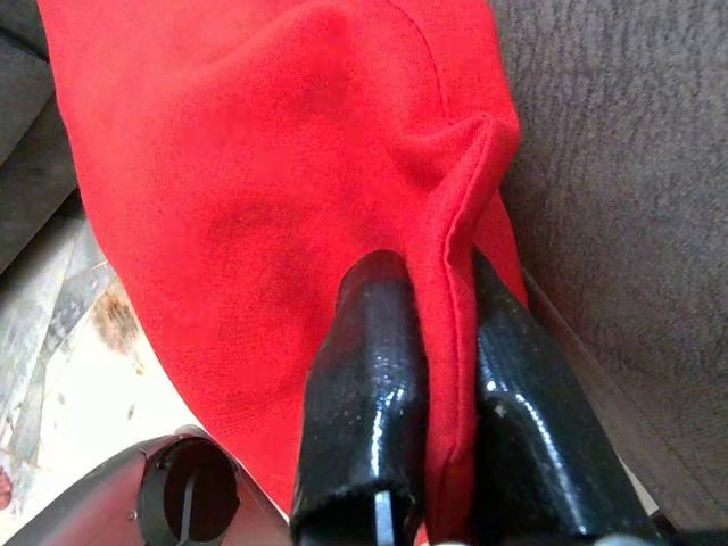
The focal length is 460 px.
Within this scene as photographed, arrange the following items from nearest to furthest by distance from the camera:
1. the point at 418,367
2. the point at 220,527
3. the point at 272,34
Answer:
the point at 418,367, the point at 272,34, the point at 220,527

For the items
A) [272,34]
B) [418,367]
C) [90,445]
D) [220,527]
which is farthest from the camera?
[90,445]

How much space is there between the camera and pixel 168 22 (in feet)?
0.428

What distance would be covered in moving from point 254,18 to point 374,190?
0.056m

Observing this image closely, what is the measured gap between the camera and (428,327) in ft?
0.193

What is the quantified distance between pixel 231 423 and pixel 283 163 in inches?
2.94

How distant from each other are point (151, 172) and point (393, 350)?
0.094m

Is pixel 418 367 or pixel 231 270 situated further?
pixel 231 270

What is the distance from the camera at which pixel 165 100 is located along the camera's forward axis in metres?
0.118

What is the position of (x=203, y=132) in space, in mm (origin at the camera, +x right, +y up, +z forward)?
(-39, 33, 109)

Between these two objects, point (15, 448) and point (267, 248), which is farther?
point (15, 448)

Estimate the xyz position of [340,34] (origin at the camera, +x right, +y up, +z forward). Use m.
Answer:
(-0.005, 0.049, 0.093)

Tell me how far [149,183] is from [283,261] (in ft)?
0.145

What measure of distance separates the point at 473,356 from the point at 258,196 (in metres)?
0.071

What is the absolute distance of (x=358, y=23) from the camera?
0.301 feet

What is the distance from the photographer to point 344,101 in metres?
0.098

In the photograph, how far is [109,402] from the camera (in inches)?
33.20

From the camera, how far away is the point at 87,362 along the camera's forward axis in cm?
89.7

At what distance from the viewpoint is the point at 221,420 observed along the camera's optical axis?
0.428 ft

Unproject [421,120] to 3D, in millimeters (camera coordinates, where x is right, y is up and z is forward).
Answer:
(10, 27, 82)

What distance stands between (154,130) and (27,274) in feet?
3.437

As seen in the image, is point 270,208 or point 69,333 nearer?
point 270,208

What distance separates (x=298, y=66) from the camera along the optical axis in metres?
0.096
